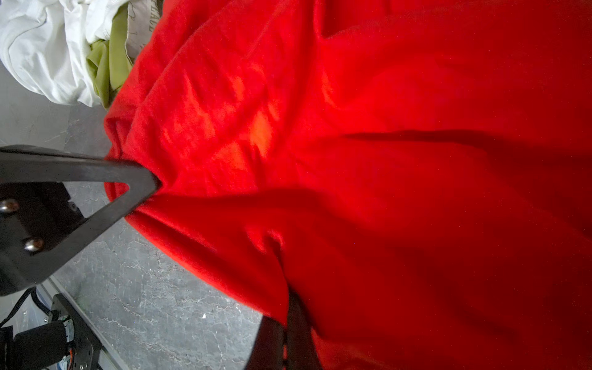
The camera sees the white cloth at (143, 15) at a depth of 28cm.
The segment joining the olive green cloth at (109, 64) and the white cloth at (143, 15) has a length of 8cm.
